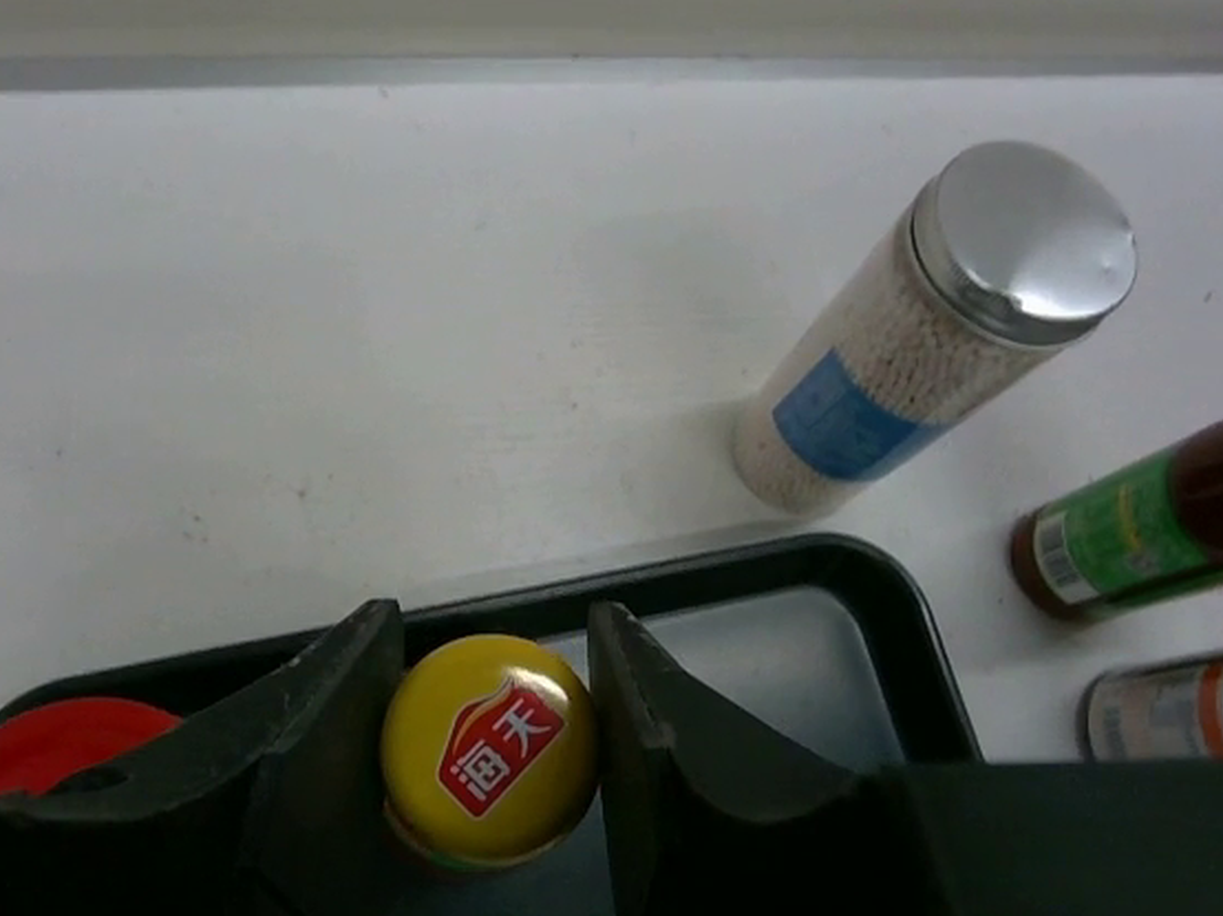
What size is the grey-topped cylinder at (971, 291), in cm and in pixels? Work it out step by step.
Actual span ≈ 15.4 cm
Opposite edges: (756, 490), (1093, 179)
Apparent span = √((1093 − 756)² + (490 − 179)²) = 459 px
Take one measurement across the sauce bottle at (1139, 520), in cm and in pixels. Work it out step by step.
Actual span ≈ 4.8 cm
Opposite edges: (1117, 473), (1176, 596)
Apparent span = √((1176 − 1117)² + (596 − 473)²) = 136 px
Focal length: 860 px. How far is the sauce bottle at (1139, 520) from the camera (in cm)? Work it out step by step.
Depth = focal length × actual span ÷ apparent span = 860 × 4.8 ÷ 136 = 30.4 cm
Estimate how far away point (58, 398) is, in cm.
33.1
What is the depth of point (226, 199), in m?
0.369
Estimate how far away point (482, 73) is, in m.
0.414
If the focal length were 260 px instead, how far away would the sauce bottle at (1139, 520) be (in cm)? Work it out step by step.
Depth = focal length × actual span ÷ apparent span = 260 × 4.8 ÷ 136 = 9.2 cm
